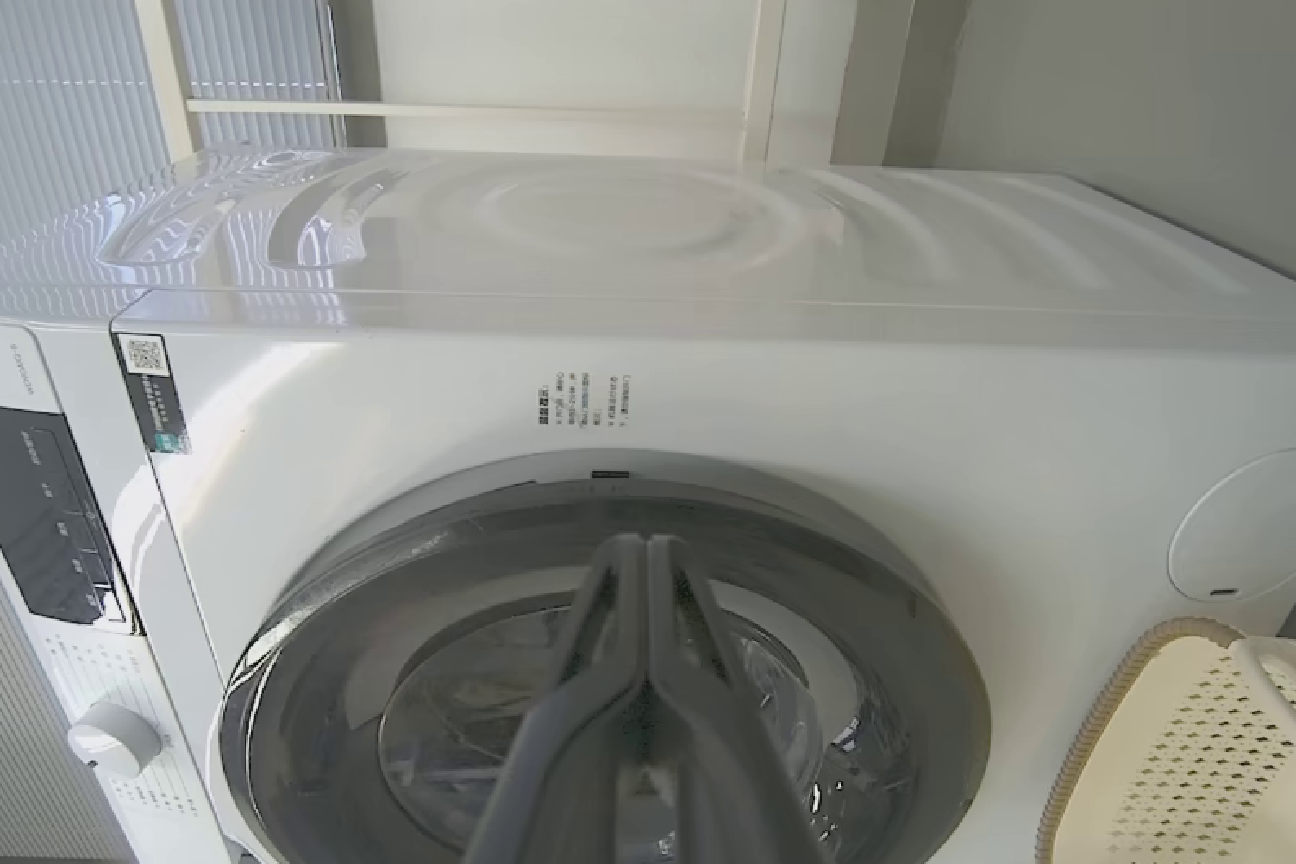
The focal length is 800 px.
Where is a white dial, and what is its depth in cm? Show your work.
Location: (111, 737)
Opposite edges: (85, 712), (142, 769)
Span in the image = √((142 − 85)² + (769 − 712)²) = 81 px
True span ≈ 5.1 cm
Depth = focal length × true span / span in the image = 800 × 5.1 / 81 = 50.4 cm
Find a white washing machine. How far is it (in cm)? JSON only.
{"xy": [321, 387], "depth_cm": 38.3}
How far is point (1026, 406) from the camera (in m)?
0.396
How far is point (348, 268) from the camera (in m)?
0.435
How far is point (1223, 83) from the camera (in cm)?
56.2
